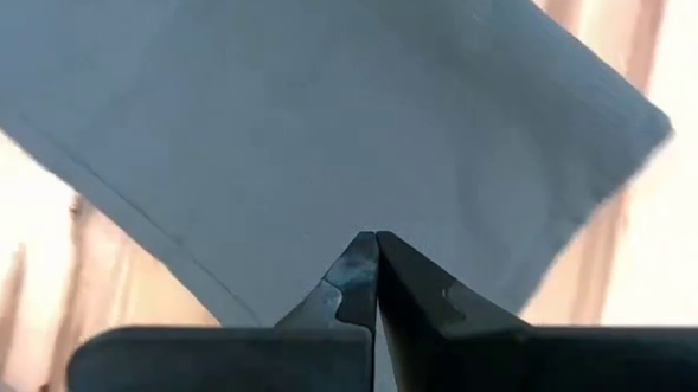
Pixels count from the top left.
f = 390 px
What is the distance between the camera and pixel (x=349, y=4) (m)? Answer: ~0.211 metres
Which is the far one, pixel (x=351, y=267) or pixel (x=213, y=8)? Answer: pixel (x=213, y=8)
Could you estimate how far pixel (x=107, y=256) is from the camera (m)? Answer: ~0.215 metres
